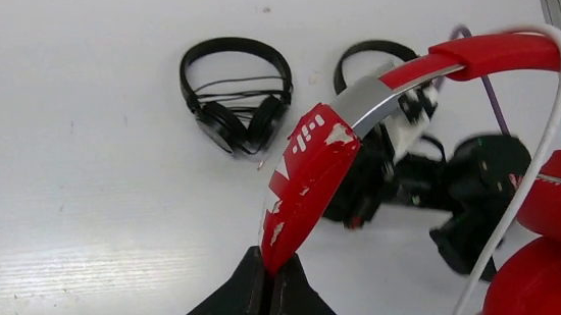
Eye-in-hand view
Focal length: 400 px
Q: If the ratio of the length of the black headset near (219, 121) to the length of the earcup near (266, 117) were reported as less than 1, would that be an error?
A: yes
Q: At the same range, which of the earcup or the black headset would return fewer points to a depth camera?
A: the earcup
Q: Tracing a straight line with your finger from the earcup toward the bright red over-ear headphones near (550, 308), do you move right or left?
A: right
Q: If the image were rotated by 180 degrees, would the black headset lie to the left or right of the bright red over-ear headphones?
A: right
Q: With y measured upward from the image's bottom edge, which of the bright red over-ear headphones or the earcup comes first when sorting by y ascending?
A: the bright red over-ear headphones
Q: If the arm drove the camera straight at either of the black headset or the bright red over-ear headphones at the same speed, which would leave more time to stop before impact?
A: the black headset
